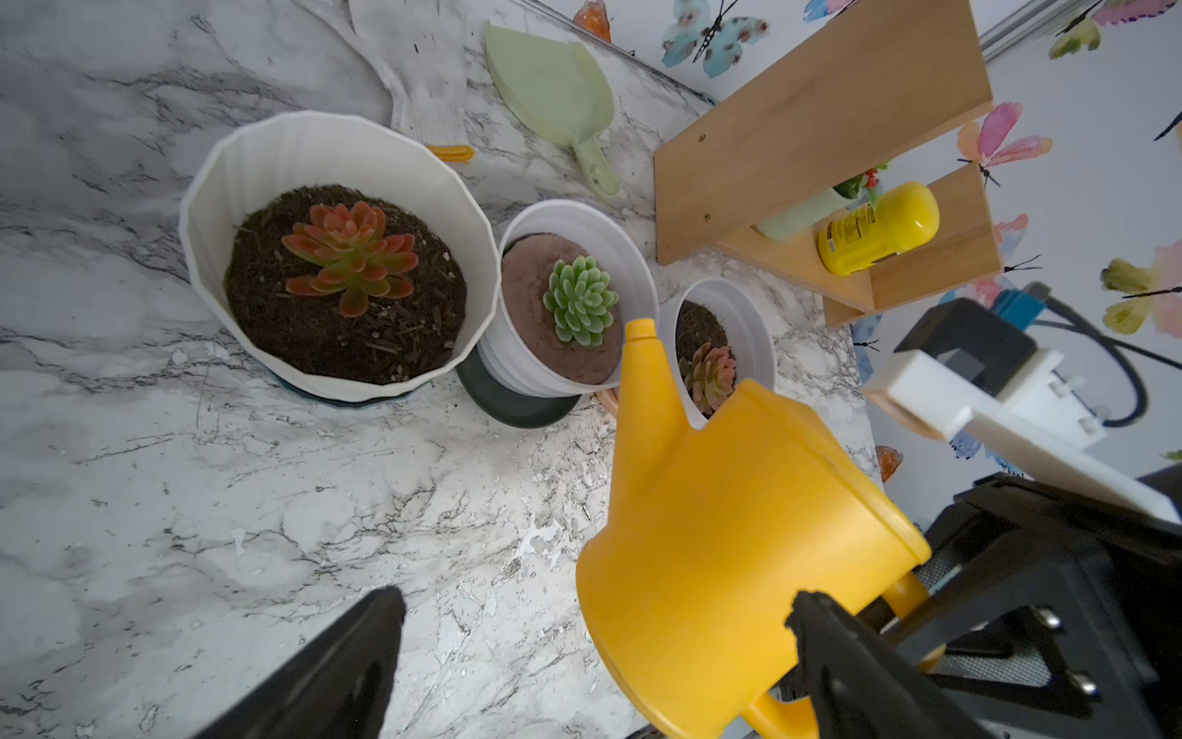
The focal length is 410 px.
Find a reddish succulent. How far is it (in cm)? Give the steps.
Location: (346, 242)
Edge pixels: (346, 208), (354, 316)
Size in pixels = √((354 - 346)² + (316 - 208)²) = 108 px
Actual size ≈ 5.7 cm
Distance = focal length · actual size / size in pixels = 410 · 5.7 / 108 = 21.6 cm
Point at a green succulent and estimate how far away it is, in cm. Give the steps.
Location: (580, 298)
Edge pixels: (571, 340), (589, 257)
Size in pixels = √((589 - 571)² + (340 - 257)²) = 85 px
Actual size ≈ 6.0 cm
Distance = focal length · actual size / size in pixels = 410 · 6.0 / 85 = 28.9 cm
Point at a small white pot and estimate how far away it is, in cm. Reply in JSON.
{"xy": [568, 219], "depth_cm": 31.5}
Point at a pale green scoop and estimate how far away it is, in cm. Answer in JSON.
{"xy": [548, 75], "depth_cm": 46.1}
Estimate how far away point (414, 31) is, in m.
0.378
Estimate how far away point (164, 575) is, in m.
0.235
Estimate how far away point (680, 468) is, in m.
0.179
